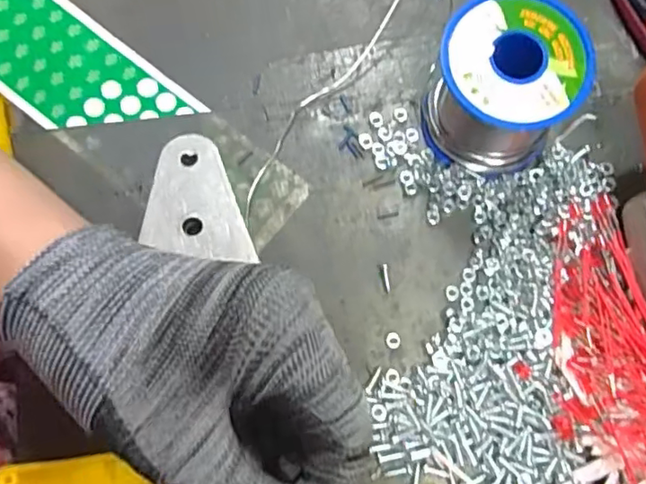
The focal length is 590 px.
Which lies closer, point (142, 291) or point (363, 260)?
point (142, 291)

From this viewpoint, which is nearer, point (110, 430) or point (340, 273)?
point (110, 430)

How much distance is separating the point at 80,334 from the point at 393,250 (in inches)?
6.36

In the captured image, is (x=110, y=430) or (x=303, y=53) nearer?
(x=110, y=430)

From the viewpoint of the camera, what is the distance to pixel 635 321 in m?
0.26

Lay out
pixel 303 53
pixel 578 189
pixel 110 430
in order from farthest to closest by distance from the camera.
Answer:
pixel 303 53
pixel 578 189
pixel 110 430

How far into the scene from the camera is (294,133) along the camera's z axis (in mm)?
311

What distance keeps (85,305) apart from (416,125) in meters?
0.19

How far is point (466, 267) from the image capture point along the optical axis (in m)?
0.29

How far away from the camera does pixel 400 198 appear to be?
0.30m

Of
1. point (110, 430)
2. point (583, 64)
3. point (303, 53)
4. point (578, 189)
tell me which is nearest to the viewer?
point (110, 430)

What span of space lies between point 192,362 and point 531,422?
0.17 metres

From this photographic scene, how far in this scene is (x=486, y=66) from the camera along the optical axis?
25.1 cm

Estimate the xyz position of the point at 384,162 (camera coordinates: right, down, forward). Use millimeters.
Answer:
(32, -41, 305)

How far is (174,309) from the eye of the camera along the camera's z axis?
175 millimetres

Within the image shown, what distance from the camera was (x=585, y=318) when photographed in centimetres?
26.9

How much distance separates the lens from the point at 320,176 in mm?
305

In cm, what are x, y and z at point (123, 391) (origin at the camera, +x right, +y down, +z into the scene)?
(-5.6, 4.2, 16.8)

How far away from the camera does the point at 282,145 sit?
0.31 metres

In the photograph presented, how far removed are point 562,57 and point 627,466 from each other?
18.5 cm

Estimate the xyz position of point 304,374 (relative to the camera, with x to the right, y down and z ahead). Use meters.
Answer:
(-0.005, 0.039, 0.173)

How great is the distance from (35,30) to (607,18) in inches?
12.55

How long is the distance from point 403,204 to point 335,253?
0.04 meters
